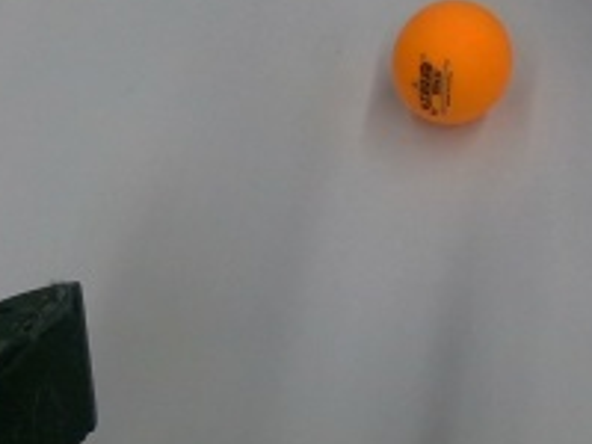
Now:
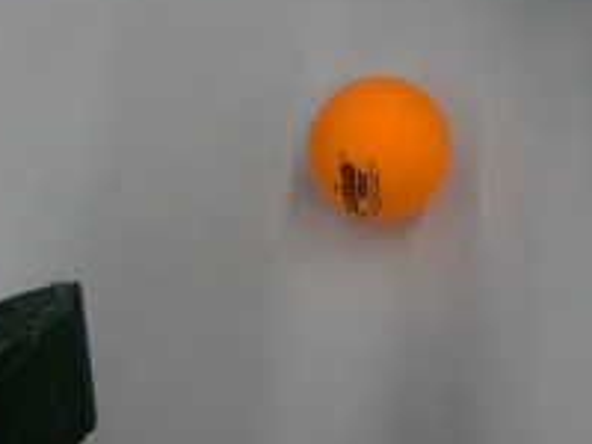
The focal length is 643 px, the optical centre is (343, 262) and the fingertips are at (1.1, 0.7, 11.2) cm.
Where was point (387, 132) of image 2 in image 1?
[461, 40]
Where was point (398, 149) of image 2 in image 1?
[469, 54]
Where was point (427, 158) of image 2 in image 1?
[493, 65]
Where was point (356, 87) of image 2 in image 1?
[438, 5]
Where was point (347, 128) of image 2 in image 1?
[427, 36]
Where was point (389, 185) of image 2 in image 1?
[459, 83]
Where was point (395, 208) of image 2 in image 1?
[461, 108]
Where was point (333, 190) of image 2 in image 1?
[410, 88]
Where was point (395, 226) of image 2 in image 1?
[457, 135]
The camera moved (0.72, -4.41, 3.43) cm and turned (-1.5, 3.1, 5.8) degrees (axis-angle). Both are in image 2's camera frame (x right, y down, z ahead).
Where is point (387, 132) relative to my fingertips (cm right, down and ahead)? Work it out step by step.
In image 1: (461, 40)
Lens distortion: small
Corrected for the turn = (461, 40) rotated by (1.5, -3.1, -5.8) degrees = (403, 14)
Parallax in y = 14 - 132 = -118 px
Pixels from centre = 14 - 262 = -248 px
Depth = (focal length × move down - pixels from centre × move ahead) / parallax = (643 × (-4.41) - (-248) × 3.43) / (-118) = (-2835.63 - (-850.64)) / (-118) = -1984.99 / (-118) = 16.8 cm
Right of the camera = (x - centre x) × depth / focal length = (387 - 343) × 16.8 / 643 = 1.1 cm
Down from the camera = (y - centre y) × depth / focal length = (132 - 262) × 16.8 / 643 = -3.4 cm
Offset = (right, down, depth) - fingertips = (1.1, -3.4, 16.8) - (1.1, 0.7, 11.2) = (0.0, -4.1, 5.6) cm
Is that point where the fingertips would close? no
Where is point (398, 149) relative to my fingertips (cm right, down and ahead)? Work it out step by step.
In image 1: (469, 54)
Lens distortion: small
Corrected for the turn = (469, 54) rotated by (1.5, -3.1, -5.8) degrees = (412, 27)
Parallax in y = 27 - 149 = -122 px
Pixels from centre = 27 - 262 = -235 px
Depth = (focal length × move down - pixels from centre × move ahead) / parallax = (643 × (-4.41) - (-235) × 3.43) / (-122) = (-2835.63 - (-806.05)) / (-122) = -2029.58 / (-122) = 16.6 cm
Right of the camera = (x - centre x) × depth / focal length = (398 - 343) × 16.6 / 643 = 1.4 cm
Down from the camera = (y - centre y) × depth / focal length = (149 - 262) × 16.6 / 643 = -2.9 cm
Offset = (right, down, depth) - fingertips = (1.4, -2.9, 16.6) - (1.1, 0.7, 11.2) = (0.3, -3.6, 5.4) cm
Is that point where the fingertips would close? no
